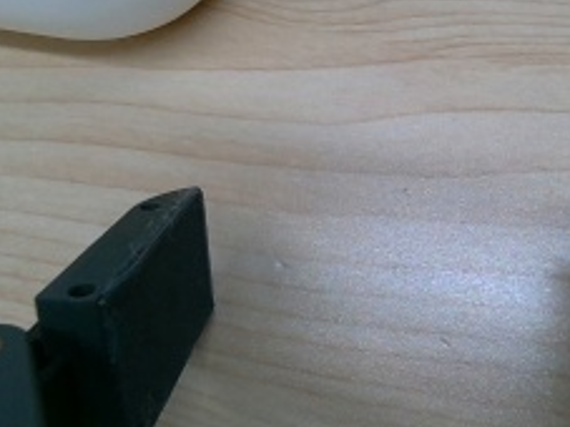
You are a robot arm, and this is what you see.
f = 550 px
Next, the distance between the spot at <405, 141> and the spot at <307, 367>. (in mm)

52

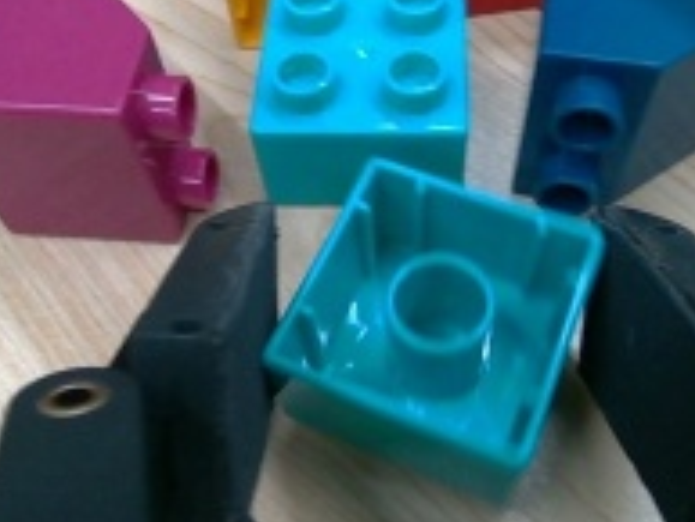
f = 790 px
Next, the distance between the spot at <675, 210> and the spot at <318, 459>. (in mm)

67

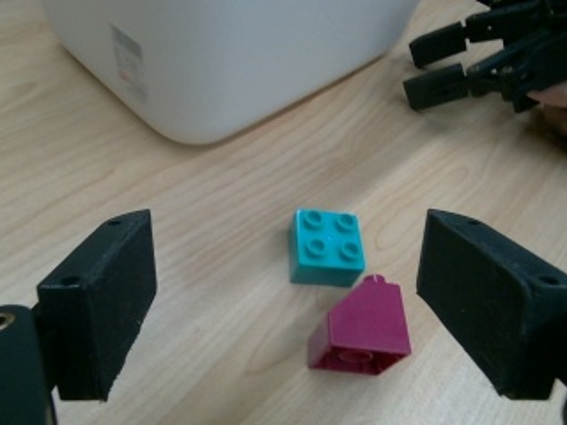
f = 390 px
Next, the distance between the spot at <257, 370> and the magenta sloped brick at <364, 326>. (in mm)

49

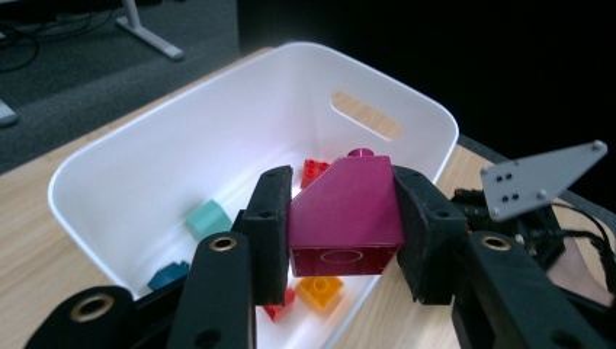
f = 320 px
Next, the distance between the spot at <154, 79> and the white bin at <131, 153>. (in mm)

1480

